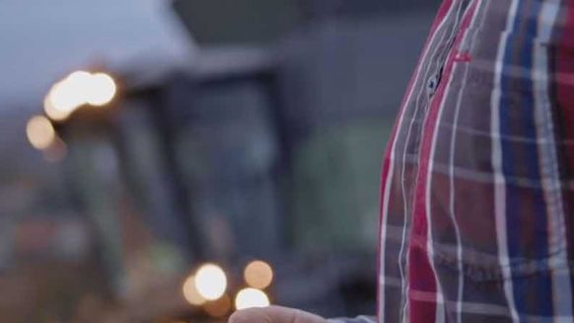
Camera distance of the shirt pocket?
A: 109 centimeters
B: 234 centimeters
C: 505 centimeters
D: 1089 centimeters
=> A
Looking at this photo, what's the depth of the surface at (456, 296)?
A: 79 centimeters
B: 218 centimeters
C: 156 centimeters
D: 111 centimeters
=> D
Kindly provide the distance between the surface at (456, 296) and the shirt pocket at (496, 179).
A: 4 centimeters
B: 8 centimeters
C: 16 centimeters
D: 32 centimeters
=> B
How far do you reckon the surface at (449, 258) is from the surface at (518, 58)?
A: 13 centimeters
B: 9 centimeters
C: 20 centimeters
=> A
